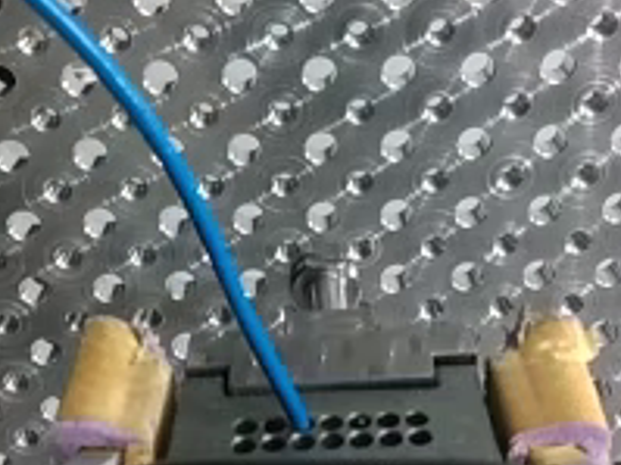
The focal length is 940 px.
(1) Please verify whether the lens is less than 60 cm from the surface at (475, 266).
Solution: Yes
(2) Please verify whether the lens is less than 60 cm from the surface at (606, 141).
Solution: Yes
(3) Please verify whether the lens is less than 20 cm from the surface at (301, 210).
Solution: No
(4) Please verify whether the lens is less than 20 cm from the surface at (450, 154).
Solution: No
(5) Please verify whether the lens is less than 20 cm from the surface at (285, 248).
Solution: No
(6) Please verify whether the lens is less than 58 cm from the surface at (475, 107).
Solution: Yes
